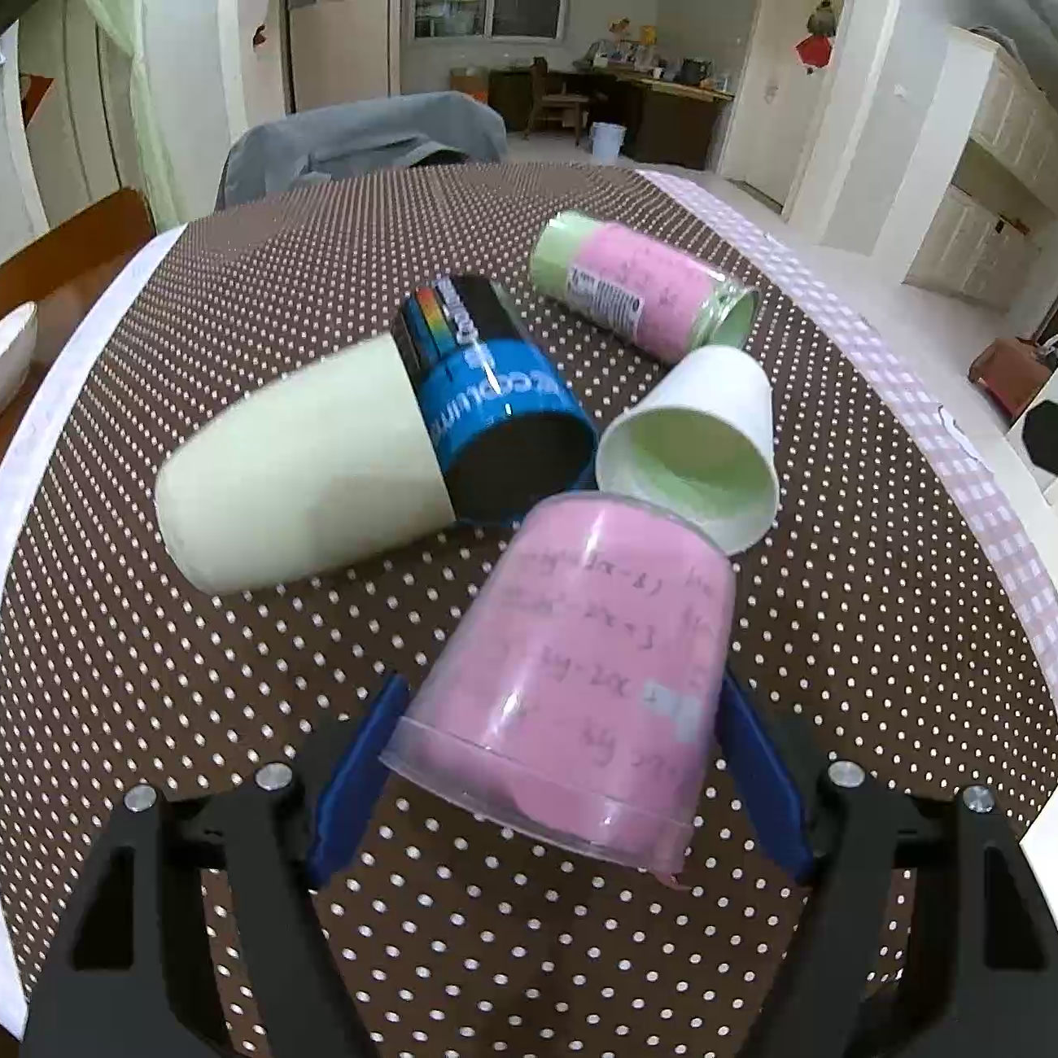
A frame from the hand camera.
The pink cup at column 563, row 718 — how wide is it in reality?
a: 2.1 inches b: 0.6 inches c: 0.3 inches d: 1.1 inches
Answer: a: 2.1 inches
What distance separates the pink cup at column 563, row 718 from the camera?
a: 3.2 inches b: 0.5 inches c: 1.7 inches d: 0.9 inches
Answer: a: 3.2 inches
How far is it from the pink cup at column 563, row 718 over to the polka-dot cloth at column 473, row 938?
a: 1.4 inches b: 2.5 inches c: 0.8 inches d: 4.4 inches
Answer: d: 4.4 inches
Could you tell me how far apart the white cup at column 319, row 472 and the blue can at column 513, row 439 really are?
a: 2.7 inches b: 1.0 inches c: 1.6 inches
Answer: a: 2.7 inches
